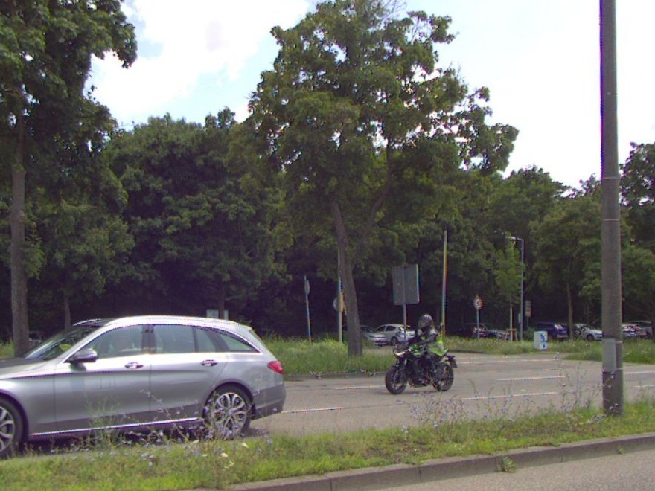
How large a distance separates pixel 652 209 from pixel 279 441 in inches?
2127

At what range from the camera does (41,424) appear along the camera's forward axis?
720 cm

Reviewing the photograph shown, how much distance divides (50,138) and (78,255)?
1683 centimetres

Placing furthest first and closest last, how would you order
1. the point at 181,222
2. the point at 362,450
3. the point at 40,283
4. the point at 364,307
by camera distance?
the point at 364,307 > the point at 181,222 > the point at 40,283 > the point at 362,450

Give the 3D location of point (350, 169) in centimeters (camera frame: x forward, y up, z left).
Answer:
(2654, 252, -70)

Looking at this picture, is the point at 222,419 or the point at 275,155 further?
the point at 275,155

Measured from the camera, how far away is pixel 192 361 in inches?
329

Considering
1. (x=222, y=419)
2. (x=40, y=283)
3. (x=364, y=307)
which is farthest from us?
(x=364, y=307)

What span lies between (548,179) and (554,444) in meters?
60.1

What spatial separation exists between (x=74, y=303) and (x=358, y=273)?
19.6 metres

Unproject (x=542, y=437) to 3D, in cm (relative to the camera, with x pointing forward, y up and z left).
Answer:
(788, -190, -216)

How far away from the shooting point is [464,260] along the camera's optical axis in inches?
2242

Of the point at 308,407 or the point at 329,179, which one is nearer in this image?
the point at 308,407

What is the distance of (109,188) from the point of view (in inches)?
832

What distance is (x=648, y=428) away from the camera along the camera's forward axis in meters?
9.00

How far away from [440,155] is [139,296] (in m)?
26.9

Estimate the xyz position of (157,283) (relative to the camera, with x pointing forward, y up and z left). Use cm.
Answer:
(4179, -204, 993)

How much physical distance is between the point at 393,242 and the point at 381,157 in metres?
26.4

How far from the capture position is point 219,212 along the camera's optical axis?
47.4 meters

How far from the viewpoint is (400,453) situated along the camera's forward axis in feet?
22.0

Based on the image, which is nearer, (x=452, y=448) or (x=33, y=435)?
(x=452, y=448)

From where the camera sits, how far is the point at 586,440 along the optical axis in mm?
8205

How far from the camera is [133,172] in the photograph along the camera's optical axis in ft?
139
